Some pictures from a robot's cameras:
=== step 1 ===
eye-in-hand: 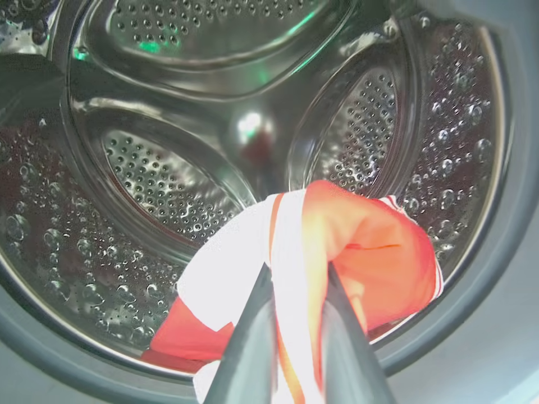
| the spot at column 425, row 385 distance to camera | 6 in. |
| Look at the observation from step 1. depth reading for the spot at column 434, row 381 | 6 in. |
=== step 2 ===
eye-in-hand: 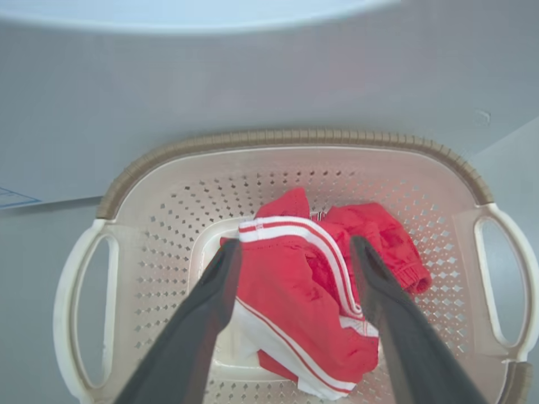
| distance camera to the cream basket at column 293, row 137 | 8 in. |
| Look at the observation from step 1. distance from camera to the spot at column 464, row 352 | 6 in. |
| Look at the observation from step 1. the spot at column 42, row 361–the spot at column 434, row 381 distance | 9 in. |
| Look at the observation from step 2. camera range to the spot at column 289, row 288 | 7 in. |
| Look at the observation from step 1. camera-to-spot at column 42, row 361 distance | 6 in. |
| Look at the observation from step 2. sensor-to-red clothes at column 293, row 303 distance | 7 in. |
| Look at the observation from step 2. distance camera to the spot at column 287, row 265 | 7 in. |
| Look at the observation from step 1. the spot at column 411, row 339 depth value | 7 in. |
